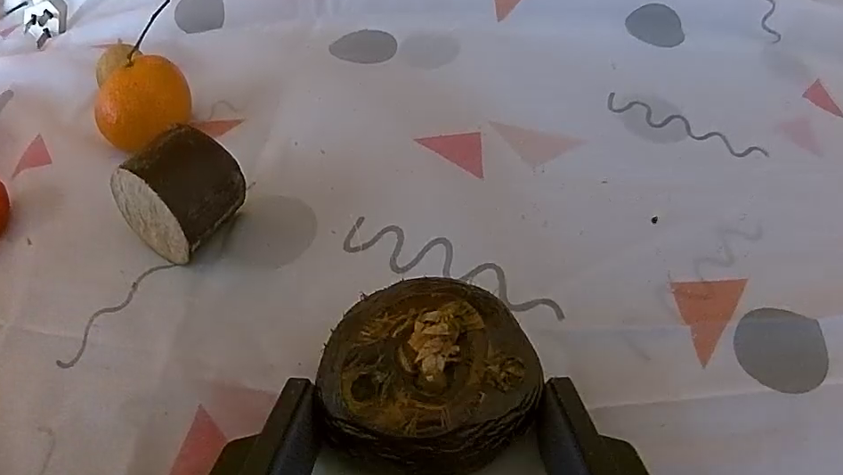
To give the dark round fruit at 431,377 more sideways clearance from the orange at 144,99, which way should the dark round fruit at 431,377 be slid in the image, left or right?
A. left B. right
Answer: B
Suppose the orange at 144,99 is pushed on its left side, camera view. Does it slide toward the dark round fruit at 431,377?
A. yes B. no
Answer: A
